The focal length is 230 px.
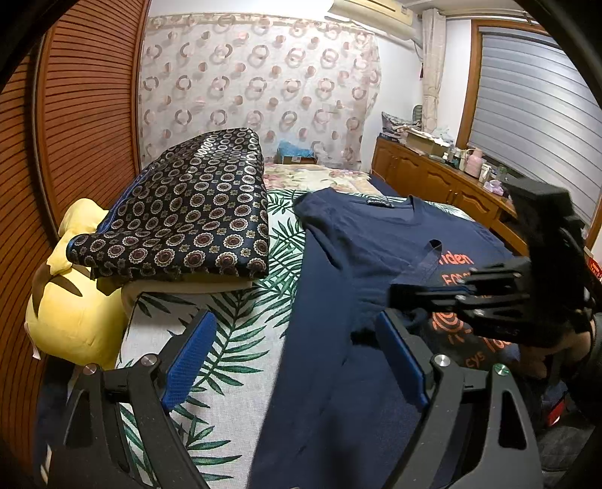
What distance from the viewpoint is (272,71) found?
5.082 ft

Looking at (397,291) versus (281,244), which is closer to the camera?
(397,291)

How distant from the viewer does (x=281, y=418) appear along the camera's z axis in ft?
0.399

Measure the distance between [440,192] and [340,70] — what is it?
1.404 meters

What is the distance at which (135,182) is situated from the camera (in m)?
0.256

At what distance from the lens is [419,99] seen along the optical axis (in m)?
1.844

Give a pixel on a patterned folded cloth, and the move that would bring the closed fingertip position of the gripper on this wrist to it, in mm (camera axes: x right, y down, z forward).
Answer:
(195, 210), offset (-92, -75, 70)

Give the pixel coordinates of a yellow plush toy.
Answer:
(71, 301)

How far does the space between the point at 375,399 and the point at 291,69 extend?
2231mm

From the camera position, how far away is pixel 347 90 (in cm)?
174.9

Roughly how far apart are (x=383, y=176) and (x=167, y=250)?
236.0 cm

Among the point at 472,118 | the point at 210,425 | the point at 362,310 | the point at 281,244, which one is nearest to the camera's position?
the point at 210,425

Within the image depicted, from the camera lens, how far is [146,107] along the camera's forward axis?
1.425 meters

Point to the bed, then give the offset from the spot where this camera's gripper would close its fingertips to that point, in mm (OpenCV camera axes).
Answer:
(240, 338), offset (-42, 31, 39)

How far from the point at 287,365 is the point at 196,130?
2.117m

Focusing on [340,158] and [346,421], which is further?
[340,158]

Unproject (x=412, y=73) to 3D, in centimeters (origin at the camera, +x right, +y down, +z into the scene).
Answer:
(126.1, -192.6, 168.4)

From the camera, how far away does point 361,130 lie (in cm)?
201.6

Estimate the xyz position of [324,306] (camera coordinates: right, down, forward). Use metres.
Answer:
(0.026, 0.047, 0.203)

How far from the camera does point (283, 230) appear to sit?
0.304 m
